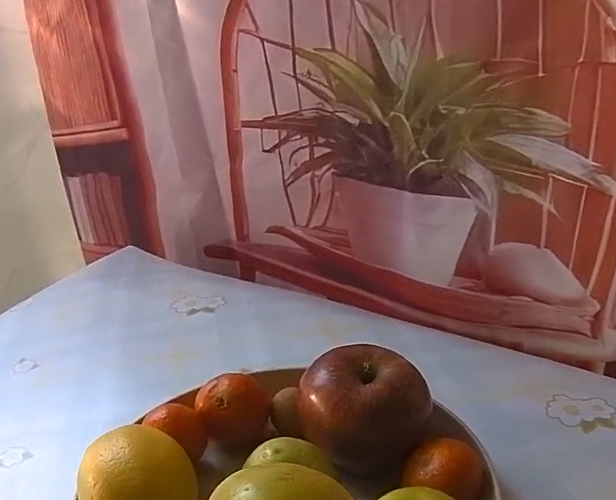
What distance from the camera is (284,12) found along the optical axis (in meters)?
0.500

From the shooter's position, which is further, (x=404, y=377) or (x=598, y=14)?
(x=598, y=14)

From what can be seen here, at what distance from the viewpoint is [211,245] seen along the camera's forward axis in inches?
26.73

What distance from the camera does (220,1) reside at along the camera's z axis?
0.532 metres

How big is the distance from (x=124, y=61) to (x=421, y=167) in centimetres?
35.7

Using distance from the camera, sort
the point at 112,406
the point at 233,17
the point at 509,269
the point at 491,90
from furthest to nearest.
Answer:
1. the point at 233,17
2. the point at 509,269
3. the point at 491,90
4. the point at 112,406

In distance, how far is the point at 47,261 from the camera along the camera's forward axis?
1002 mm

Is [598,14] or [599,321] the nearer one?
[598,14]

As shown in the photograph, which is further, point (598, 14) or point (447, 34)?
point (447, 34)

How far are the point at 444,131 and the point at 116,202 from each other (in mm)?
437

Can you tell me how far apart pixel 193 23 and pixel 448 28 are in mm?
259

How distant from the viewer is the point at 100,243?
0.781 meters

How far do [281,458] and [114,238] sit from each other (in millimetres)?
594

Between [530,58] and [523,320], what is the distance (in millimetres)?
216

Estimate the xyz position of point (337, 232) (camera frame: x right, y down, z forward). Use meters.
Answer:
(0.028, -0.017, 0.571)

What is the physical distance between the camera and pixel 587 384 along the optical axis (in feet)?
1.117

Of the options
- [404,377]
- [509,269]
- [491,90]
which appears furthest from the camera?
[509,269]

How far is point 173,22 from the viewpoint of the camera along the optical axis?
57.3 centimetres

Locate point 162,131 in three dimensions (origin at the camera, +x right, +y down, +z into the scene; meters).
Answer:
(-0.158, -0.137, 0.643)

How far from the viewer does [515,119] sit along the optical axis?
1.391 feet

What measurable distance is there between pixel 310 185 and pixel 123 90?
10.14 inches

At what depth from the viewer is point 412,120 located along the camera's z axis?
1.569 feet

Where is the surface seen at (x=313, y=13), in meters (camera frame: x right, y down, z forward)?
(0.007, -0.207, 0.486)
